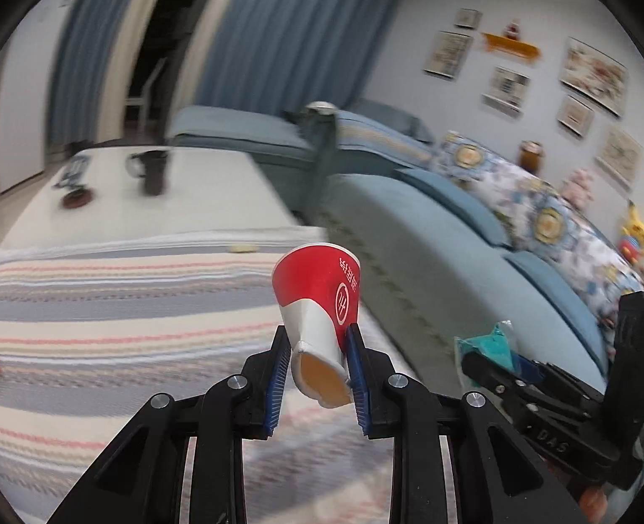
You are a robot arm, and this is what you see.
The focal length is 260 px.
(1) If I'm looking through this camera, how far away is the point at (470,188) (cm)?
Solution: ~110.3 cm
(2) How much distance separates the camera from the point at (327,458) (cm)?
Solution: ~20.1 cm
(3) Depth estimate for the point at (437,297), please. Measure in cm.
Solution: ~72.1 cm
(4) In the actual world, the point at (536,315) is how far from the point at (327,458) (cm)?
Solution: ~76.3 cm
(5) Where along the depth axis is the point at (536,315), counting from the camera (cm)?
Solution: ~58.2 cm
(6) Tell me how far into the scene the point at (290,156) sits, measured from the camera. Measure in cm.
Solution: ~117.0 cm
